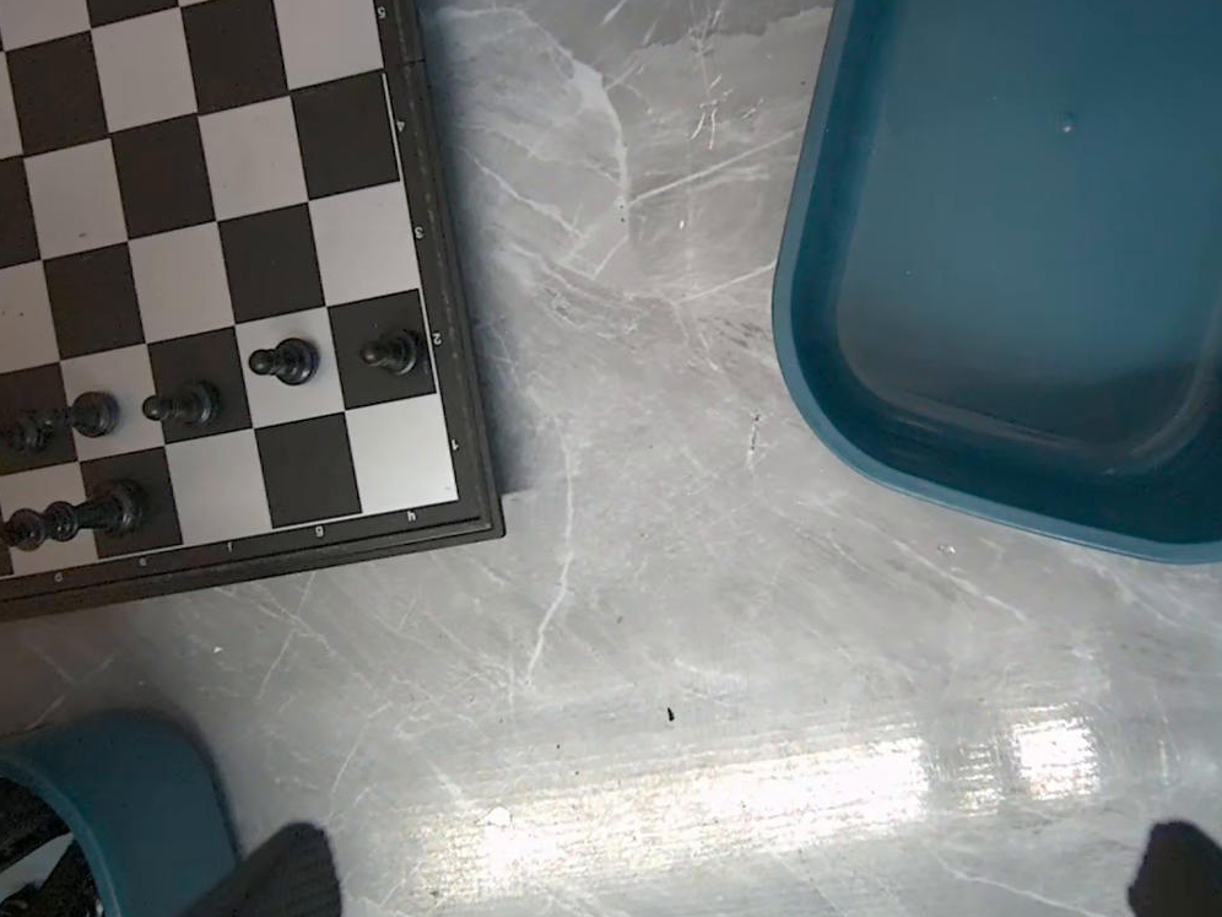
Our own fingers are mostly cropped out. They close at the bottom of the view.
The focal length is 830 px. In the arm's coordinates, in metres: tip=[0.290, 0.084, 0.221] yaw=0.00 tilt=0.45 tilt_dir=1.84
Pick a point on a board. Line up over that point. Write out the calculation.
Board: at (28, 192)
Spot straight below the gripper: (799, 521)
Error right in the image ≈ -0.284 m
Error up in the image ≈ 0.113 m
Image right, in the arm's axes = (cos(yaw), sin(yaw)) = (cos(0.00), sin(0.00)) = (1.000, 0.000)
Image up, in the arm's axes = (-sin(yaw), cos(yaw)) = (0.000, 1.000)
Move = error right · image right + error up · image up = -0.284 · (1.000, 0.000) + 0.113 · (0.000, 1.000) = (-0.284, 0.113) m
New position = tip + move = (0.290, 0.084) + (-0.284, 0.113) = (0.006, 0.197) m
Distance to move = √((-0.284)² + 0.113²) = 0.306 m
Already lined up (within 0.02 m)? 0.306 ≥ 0.02, so no
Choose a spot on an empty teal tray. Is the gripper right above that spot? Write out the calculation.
Empty teal tray: at (1112, 127)
Spot straight below the gripper: (799, 521)
Error right in the image ≈ 0.106 m
Error up in the image ≈ 0.129 m
Image right, in the arm's axes = (cos(yaw), sin(yaw)) = (cos(0.00), sin(0.00)) = (1.000, 0.000)
Image up, in the arm's axes = (-sin(yaw), cos(yaw)) = (0.000, 1.000)
Move = error right · image right + error up · image up = 0.106 · (1.000, 0.000) + 0.129 · (0.000, 1.000) = (0.106, 0.129) m
New position = tip + move = (0.290, 0.084) + (0.106, 0.129) = (0.396, 0.213) m
Distance to move = √(0.106² + 0.129²) = 0.167 m
Lined up (within 0.02 m)? 0.167 ≥ 0.02, so no
